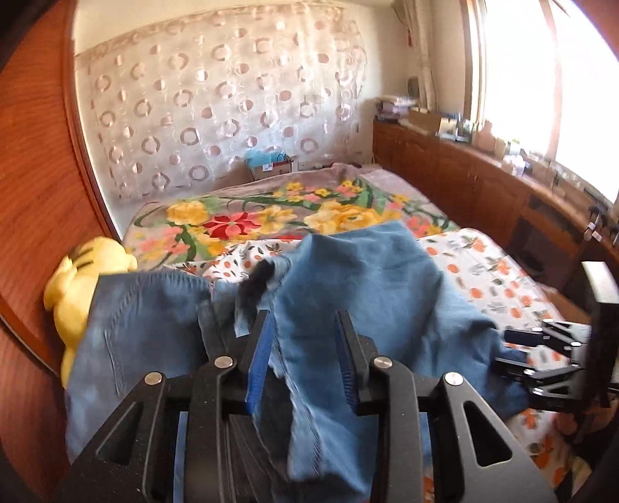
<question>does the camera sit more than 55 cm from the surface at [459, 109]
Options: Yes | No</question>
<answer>Yes</answer>
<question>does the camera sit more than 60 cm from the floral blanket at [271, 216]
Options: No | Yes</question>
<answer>Yes</answer>
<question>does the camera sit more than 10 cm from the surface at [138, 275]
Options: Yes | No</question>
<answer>Yes</answer>
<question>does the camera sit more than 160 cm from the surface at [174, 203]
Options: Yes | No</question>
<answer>No</answer>
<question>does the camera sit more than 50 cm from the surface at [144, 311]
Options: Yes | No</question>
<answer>No</answer>
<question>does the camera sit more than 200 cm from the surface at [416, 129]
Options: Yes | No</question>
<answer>No</answer>
